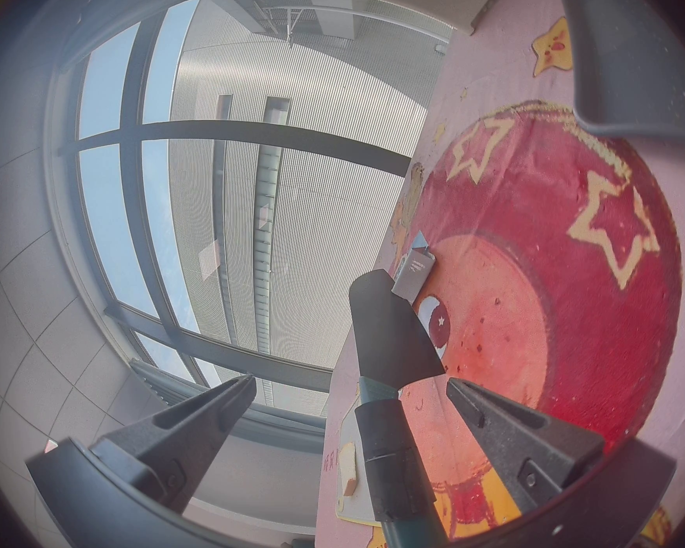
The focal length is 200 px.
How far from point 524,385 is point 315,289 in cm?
109.1

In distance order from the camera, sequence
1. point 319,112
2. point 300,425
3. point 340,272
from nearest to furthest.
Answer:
point 319,112
point 340,272
point 300,425

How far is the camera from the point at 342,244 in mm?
981

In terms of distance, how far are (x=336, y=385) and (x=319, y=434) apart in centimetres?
165.5

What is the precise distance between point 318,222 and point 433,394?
878 millimetres

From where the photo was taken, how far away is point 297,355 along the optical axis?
1.499 metres

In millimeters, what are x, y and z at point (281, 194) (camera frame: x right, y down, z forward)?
(-275, -353, 862)

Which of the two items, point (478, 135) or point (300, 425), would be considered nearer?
point (478, 135)

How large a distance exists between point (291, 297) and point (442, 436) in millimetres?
1130

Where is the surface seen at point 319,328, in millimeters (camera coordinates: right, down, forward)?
(-150, 352, 1298)

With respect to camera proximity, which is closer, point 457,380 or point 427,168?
point 457,380

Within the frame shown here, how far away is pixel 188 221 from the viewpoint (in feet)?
3.226

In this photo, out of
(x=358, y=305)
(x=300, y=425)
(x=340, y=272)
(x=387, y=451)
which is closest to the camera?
(x=387, y=451)

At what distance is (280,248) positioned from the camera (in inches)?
39.69

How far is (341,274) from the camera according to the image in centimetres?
107.2

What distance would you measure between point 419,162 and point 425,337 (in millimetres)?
289

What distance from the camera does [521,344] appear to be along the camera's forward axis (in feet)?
0.249

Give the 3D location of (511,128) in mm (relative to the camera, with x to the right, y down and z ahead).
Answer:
(122, -109, 101)

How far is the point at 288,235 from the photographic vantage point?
0.972m

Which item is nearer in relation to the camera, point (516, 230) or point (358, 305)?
point (516, 230)

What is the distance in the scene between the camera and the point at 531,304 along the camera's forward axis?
76 millimetres

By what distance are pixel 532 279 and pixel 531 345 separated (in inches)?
1.32

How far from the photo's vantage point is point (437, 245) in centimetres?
19.4
